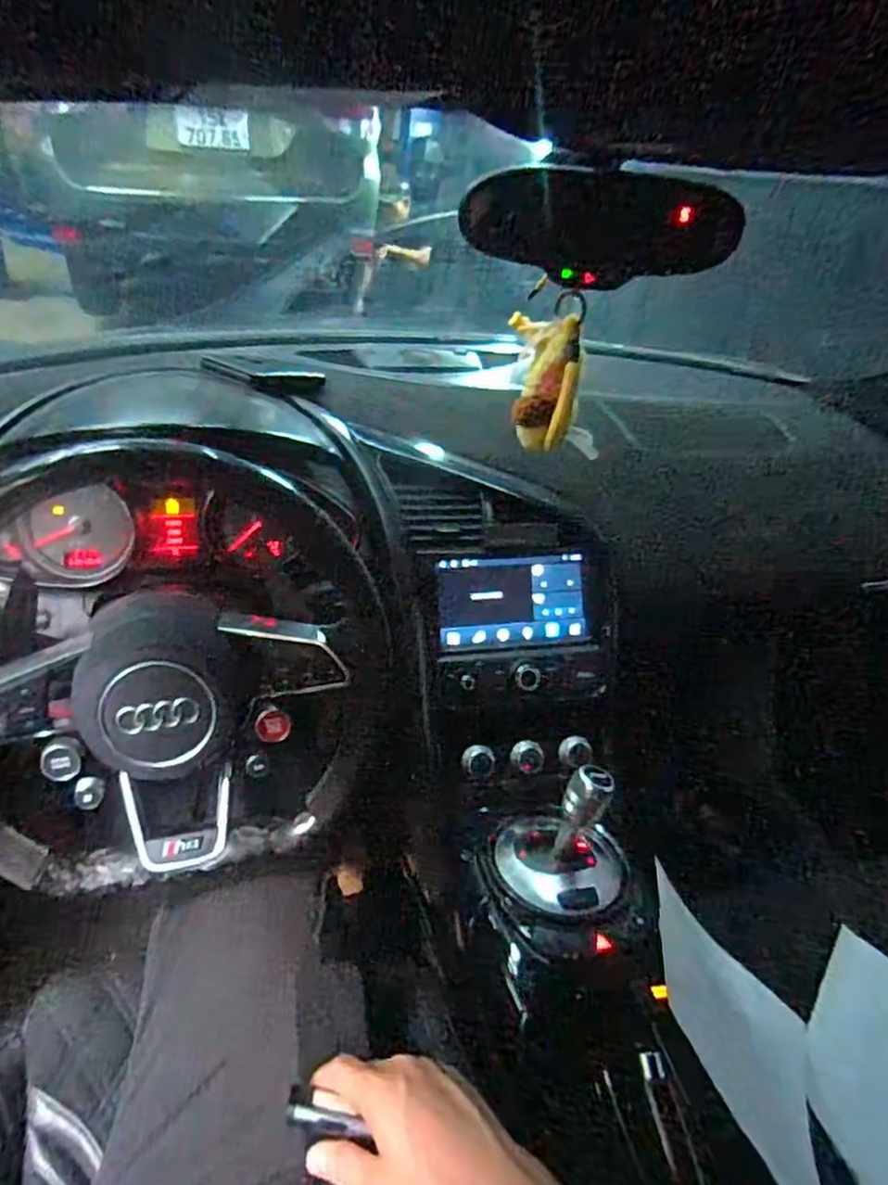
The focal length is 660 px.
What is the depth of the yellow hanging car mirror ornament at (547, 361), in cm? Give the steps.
Edges: (560, 295), (559, 446)
True size ≈ 13.8 cm
Apparent size = sqrt((560 - 559)^2 + (446 - 295)^2) = 151 px
Depth = focal length * true size / apparent size = 660 * 13.8 / 151 = 60.3 cm
